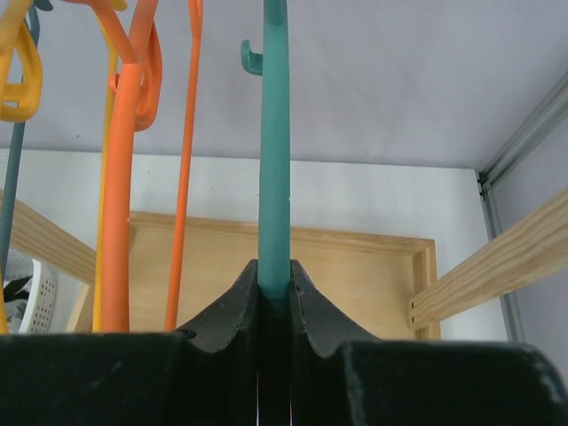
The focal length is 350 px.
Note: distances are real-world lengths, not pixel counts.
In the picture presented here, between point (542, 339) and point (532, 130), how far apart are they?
336 millimetres

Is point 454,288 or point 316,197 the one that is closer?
point 454,288

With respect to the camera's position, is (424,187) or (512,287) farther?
(424,187)

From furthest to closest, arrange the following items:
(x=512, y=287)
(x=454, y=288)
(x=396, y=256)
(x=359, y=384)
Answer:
(x=396, y=256) > (x=454, y=288) > (x=512, y=287) > (x=359, y=384)

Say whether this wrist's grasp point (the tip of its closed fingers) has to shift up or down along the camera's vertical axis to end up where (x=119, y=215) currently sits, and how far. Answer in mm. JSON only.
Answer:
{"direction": "up", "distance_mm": 20}

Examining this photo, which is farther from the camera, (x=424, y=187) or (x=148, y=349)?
(x=424, y=187)

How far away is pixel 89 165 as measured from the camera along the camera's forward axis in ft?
2.387

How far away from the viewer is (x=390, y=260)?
24.08 inches

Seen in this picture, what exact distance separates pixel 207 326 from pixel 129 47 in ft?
0.423

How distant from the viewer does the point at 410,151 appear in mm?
672

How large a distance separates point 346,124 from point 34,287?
22.52 inches

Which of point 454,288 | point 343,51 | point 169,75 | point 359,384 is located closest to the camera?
point 359,384

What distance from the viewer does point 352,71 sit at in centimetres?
51.9

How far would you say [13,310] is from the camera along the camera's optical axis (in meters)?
0.534

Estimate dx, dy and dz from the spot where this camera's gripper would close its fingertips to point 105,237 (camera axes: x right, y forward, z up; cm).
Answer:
(-6.3, -2.0, 1.2)

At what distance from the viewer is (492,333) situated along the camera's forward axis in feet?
1.846

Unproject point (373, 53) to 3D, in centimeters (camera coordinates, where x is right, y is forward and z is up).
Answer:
(12.6, 48.9, 23.0)

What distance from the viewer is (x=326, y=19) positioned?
451 millimetres

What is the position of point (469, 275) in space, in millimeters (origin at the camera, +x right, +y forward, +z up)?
(197, 366, -63)

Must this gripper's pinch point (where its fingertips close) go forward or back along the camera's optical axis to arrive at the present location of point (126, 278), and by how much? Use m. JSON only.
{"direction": "back", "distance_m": 0.019}

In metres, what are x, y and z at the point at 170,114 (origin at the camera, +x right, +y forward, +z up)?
(-0.207, 0.635, 0.187)

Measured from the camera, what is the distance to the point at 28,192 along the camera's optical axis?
27.71 inches

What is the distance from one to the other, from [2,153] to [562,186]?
106.9 centimetres

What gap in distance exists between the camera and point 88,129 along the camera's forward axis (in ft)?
2.273

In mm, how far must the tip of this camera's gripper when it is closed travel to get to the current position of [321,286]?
463

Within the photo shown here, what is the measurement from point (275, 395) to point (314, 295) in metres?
0.033

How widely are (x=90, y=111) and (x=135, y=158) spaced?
123mm
